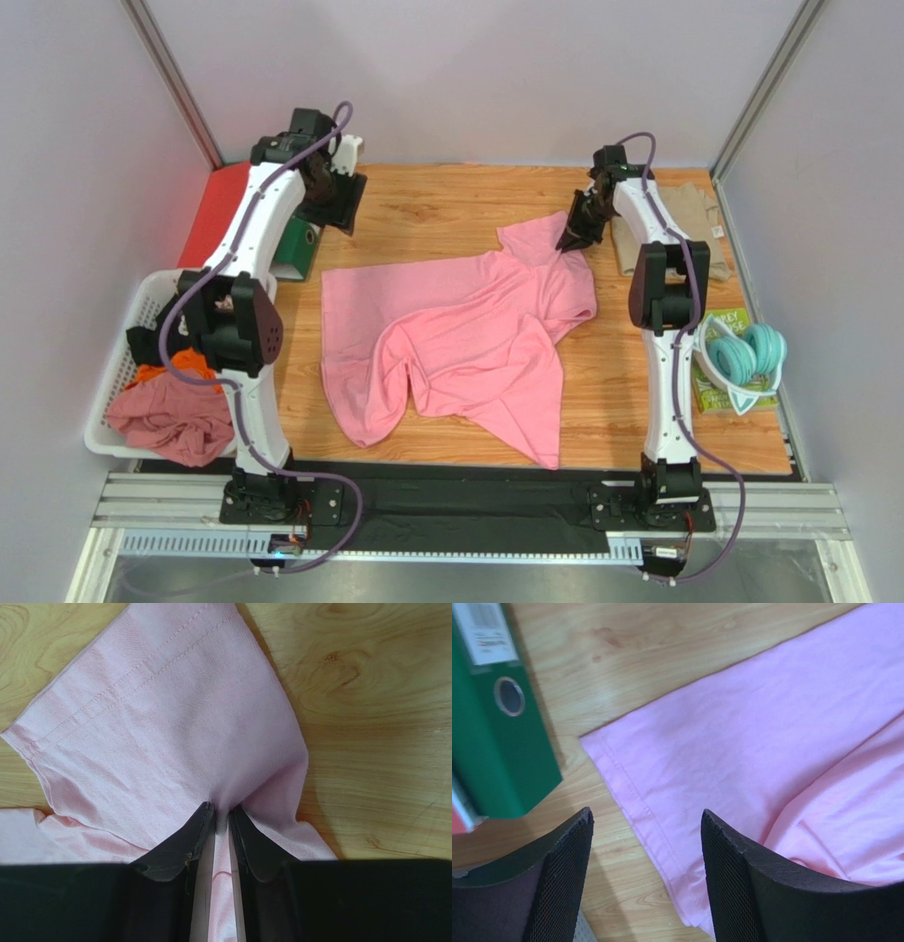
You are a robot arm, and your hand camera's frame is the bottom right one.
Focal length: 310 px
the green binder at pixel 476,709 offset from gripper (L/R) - 12 cm to the left
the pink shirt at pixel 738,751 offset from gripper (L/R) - 9 cm to the right
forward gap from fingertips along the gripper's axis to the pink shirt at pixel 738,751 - 13 cm
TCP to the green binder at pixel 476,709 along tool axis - 9 cm
